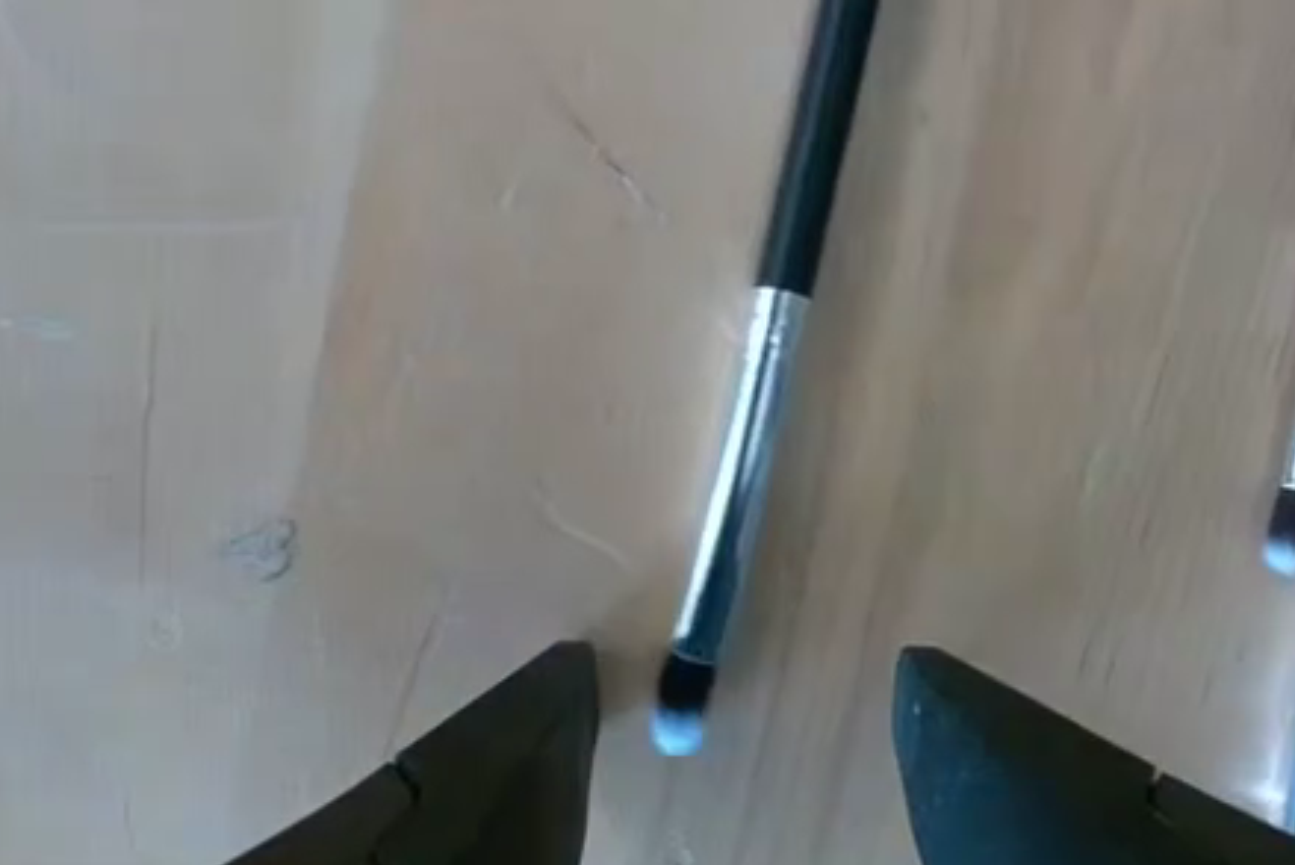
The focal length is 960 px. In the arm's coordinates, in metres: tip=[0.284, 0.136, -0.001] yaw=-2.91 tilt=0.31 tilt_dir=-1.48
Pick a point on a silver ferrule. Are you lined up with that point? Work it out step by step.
Silver ferrule: pixel (730, 529)
Where the gripper would land: (749, 705)
Gap right in the image ≈ -0.003 m
Gap up in the image ≈ 0.020 m
Image right, in the arm's axes = (cos(yaw), sin(yaw)) = (cos(-2.91), sin(-2.91)) = (-0.973, -0.230)
Image up, in the arm's axes = (-sin(yaw), cos(yaw)) = (0.230, -0.973)
Move = gap right × image right + gap up × image up = -0.003 × (-0.973, -0.230) + 0.020 × (0.230, -0.973) = (0.008, -0.019) m
Target = tip + move = (0.284, 0.136) + (0.008, -0.019) = (0.292, 0.117) m
Distance to move = √(0.008² + (-0.019)²) = 0.021 m
Lined up (within 0.02 m)? 0.021 ≥ 0.02, so no
